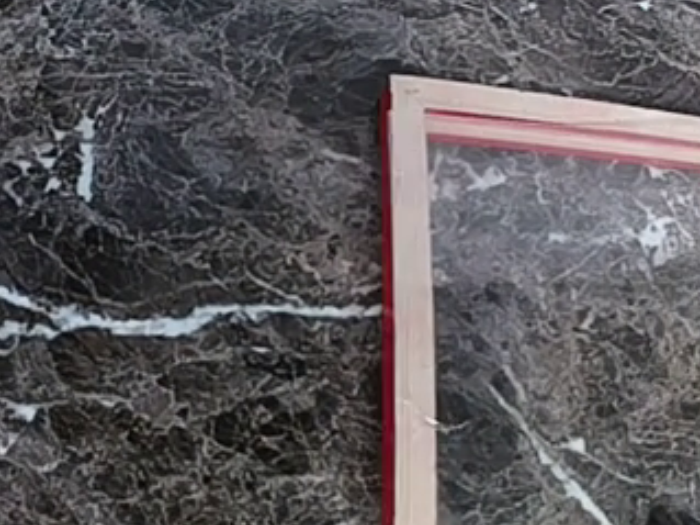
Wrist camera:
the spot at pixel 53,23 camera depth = 318 mm.
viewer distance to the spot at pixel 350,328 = 301 mm.
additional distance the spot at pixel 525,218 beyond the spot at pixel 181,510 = 69 mm.
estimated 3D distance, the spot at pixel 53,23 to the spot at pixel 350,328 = 193 mm.
